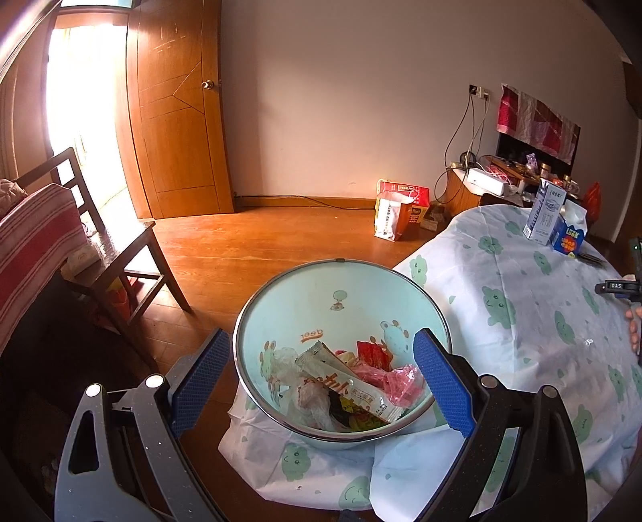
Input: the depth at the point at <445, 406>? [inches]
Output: Around 2.9 inches
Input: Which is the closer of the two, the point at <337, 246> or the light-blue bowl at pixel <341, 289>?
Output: The light-blue bowl at pixel <341, 289>
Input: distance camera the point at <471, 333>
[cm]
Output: Around 23.5 centimetres
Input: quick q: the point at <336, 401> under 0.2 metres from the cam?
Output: No
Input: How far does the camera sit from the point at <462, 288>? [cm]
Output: Around 28.0 centimetres
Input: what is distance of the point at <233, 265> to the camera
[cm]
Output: Around 129.1 centimetres
